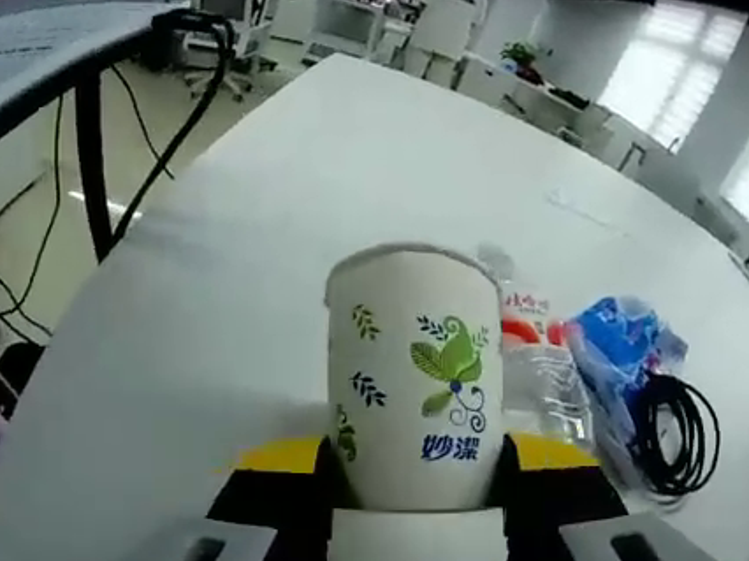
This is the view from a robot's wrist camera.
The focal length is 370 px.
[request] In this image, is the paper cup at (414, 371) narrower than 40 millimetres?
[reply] No.
